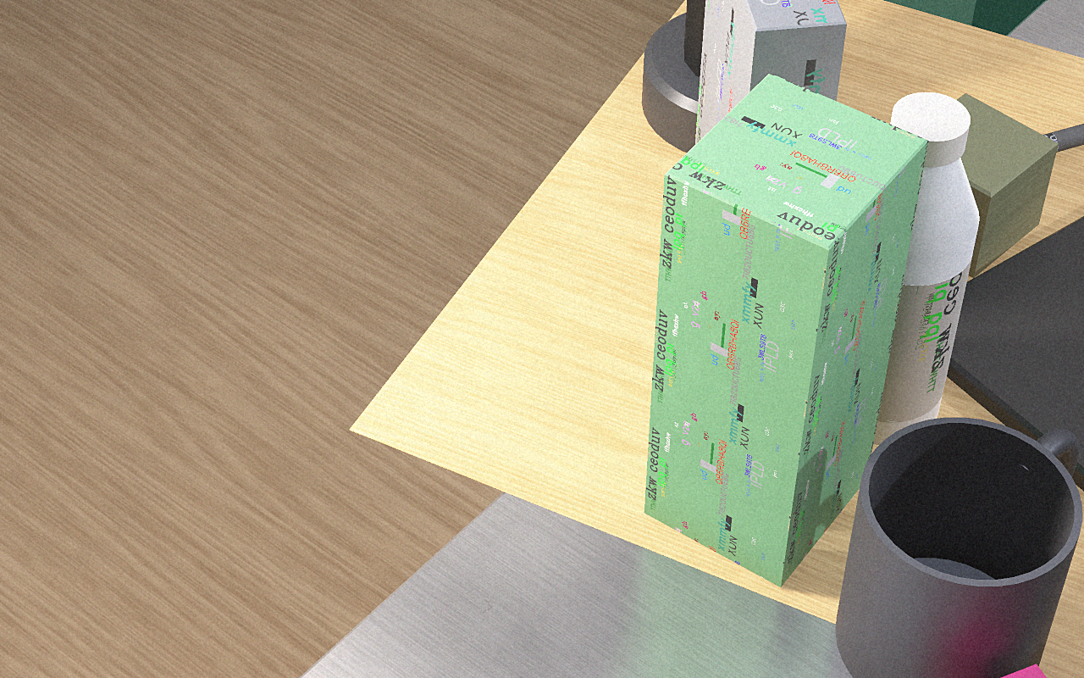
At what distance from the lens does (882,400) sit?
84.4cm

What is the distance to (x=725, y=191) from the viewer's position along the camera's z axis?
27.36 inches

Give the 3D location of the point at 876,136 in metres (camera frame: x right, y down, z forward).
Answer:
(0.121, -0.073, 0.716)

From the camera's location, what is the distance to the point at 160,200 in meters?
2.209

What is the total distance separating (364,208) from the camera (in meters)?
2.200

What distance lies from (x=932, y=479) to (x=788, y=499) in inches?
2.32

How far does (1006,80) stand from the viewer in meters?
1.044

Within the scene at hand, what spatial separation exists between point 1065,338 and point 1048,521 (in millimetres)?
158

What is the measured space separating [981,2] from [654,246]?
161.8 cm

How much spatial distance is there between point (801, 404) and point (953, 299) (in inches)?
4.47

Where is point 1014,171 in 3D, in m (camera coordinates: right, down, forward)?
(0.217, -0.077, 0.910)

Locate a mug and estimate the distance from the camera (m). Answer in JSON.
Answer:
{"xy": [963, 529], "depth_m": 0.800}

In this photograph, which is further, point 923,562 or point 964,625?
point 923,562

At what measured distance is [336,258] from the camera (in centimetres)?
214.3

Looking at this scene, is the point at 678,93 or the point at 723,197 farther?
the point at 678,93

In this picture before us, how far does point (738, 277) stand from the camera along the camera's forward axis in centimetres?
71.1

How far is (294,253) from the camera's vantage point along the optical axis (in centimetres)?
214.9
